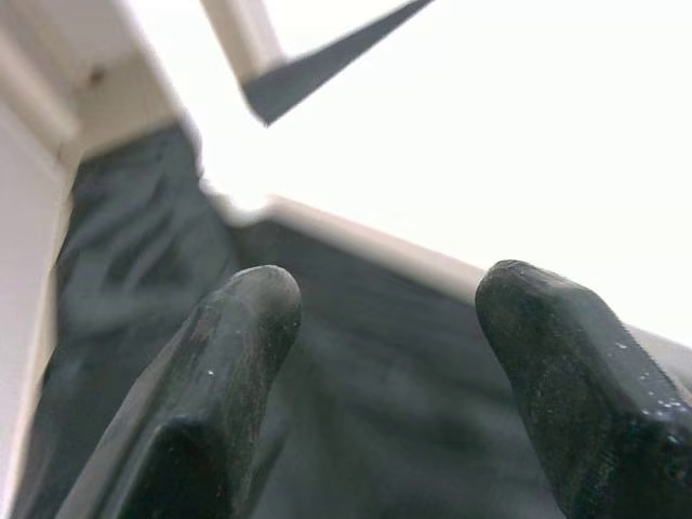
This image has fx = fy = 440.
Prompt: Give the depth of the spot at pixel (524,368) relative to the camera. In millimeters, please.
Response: Roughly 80 mm from the viewpoint.

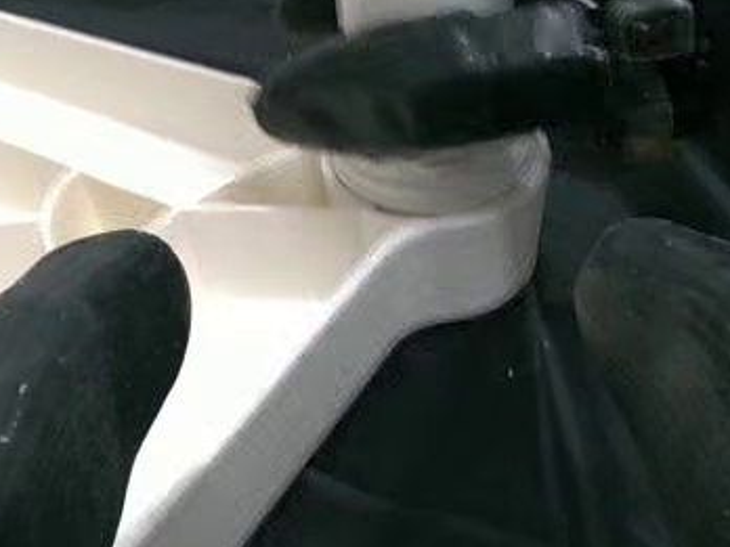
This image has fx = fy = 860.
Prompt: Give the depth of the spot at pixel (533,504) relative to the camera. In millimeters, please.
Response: Roughly 177 mm from the viewpoint.

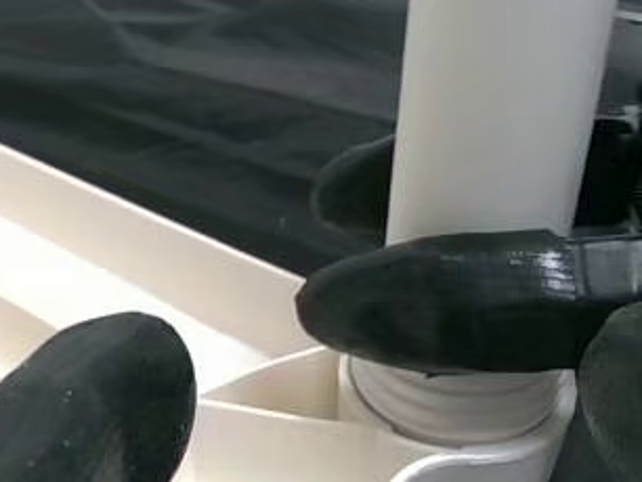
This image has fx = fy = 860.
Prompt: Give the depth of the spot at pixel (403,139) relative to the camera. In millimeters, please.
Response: Roughly 163 mm from the viewpoint.

